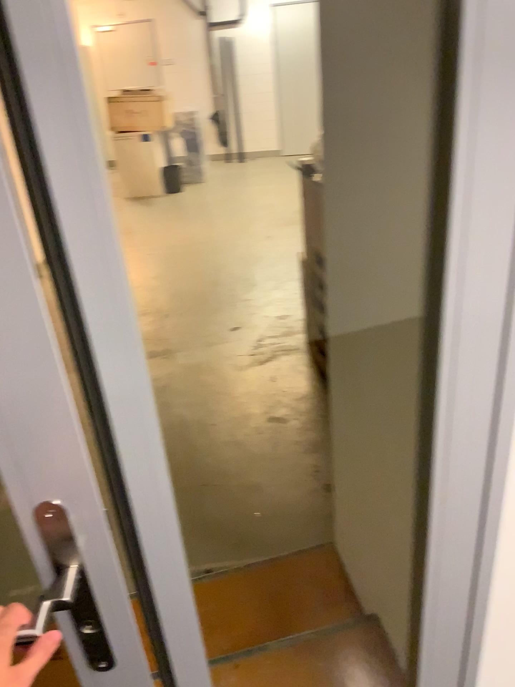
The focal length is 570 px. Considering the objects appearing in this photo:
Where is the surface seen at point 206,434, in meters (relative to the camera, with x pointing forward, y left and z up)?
(3.09, 0.27, -0.53)

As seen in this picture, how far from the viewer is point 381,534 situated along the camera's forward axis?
1534 mm

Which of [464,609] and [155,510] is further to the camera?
[464,609]

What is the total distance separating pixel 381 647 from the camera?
5.44ft

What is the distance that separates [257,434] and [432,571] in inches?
77.9

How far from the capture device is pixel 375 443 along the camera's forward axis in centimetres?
143

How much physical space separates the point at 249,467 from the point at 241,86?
1.80 meters

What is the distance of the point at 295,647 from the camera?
1696 millimetres

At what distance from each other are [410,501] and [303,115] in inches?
80.1

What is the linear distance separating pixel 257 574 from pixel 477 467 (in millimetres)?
1463

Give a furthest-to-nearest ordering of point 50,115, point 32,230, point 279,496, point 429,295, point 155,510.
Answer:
point 279,496 → point 429,295 → point 155,510 → point 50,115 → point 32,230

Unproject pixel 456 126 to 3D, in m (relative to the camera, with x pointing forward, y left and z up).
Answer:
(0.69, -0.24, 0.26)

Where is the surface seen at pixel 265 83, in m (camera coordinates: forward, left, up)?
(2.59, -0.04, 1.15)

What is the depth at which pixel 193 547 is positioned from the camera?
2377 millimetres

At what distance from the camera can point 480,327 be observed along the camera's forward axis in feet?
2.55

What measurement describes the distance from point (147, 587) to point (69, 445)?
308 mm

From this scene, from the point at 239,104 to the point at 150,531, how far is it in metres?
2.30

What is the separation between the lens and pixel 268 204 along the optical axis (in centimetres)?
288

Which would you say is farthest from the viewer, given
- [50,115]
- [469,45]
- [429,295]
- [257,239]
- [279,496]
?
[257,239]

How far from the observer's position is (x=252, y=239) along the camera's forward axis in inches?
117

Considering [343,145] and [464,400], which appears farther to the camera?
[343,145]

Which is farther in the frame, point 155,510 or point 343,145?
point 343,145

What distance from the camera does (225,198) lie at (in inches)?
112
